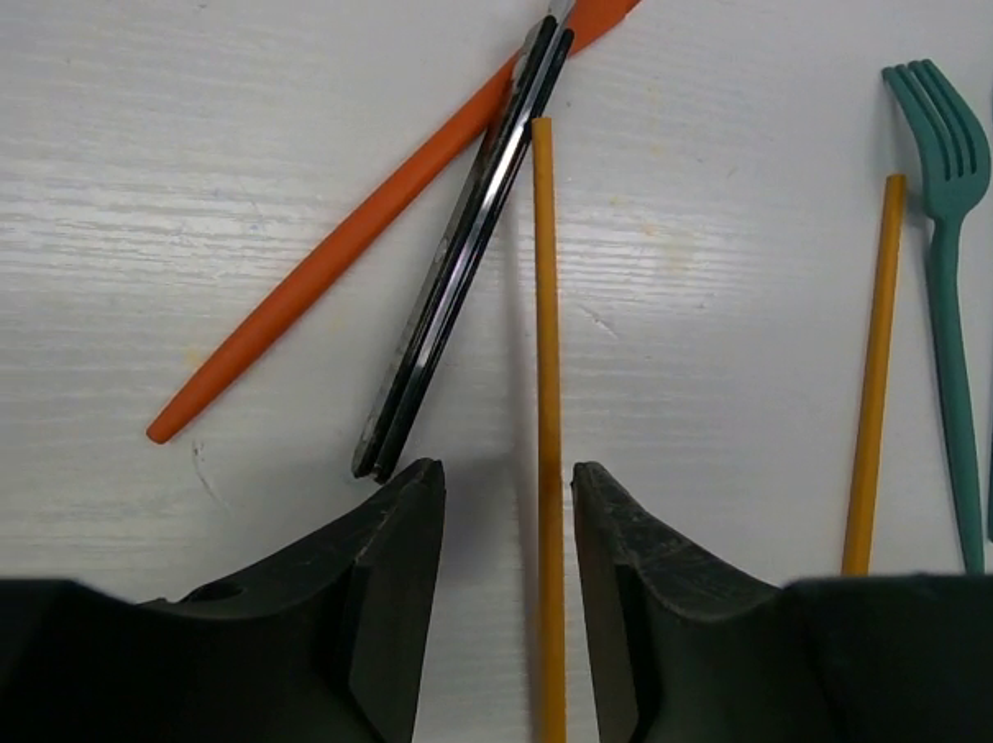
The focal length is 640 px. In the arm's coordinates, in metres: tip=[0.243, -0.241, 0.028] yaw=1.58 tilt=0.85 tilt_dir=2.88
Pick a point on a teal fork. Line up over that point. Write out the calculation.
Teal fork: pixel (949, 135)
Spot straight below the gripper: (486, 459)
Gap right in the image: about 0.133 m
Gap up in the image: about 0.089 m
Image right, in the arm's axes = (cos(yaw), sin(yaw)) = (cos(1.58), sin(1.58)) = (-0.009, 1.000)
Image up, in the arm's axes = (-sin(yaw), cos(yaw)) = (-1.000, -0.009)
Move = gap right * image right + gap up * image up = 0.133 * (-0.009, 1.000) + 0.089 * (-1.000, -0.009) = (-0.090, 0.132) m
New position = tip + move = (0.243, -0.241) + (-0.090, 0.132) = (0.153, -0.109) m
Length of the move = sqrt((-0.090)^2 + 0.132^2) = 0.160 m
Lined up before the move (within 0.02 m)? 0.160 >= 0.02, so no
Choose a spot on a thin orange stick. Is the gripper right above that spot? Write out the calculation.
Thin orange stick: pixel (552, 561)
Spot straight below the gripper: (486, 459)
Gap right in the image: about 0.017 m
Gap up in the image: about -0.028 m
Image right, in the arm's axes = (cos(yaw), sin(yaw)) = (cos(1.58), sin(1.58)) = (-0.009, 1.000)
Image up, in the arm's axes = (-sin(yaw), cos(yaw)) = (-1.000, -0.009)
Move = gap right * image right + gap up * image up = 0.017 * (-0.009, 1.000) + (-0.028) * (-1.000, -0.009) = (0.028, 0.017) m
New position = tip + move = (0.243, -0.241) + (0.028, 0.017) = (0.271, -0.224) m
Length of the move = sqrt(0.028^2 + 0.017^2) = 0.033 m
Lined up (within 0.02 m)? 0.033 >= 0.02, so no
